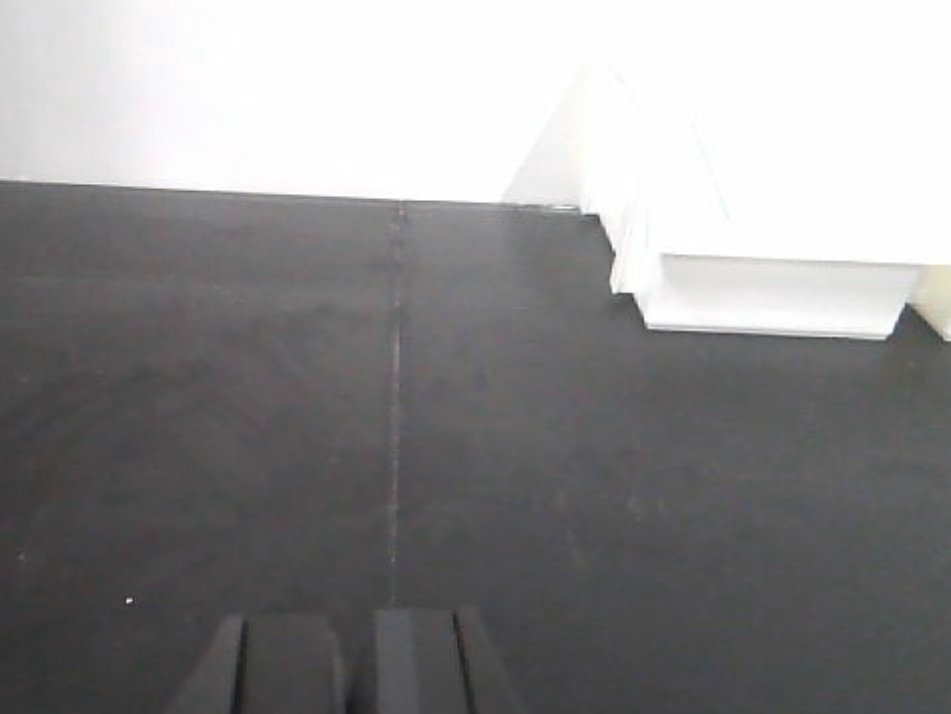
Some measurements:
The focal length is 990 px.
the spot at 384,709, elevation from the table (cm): 17
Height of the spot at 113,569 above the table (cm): 0
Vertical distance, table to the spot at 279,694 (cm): 16
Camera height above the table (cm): 24
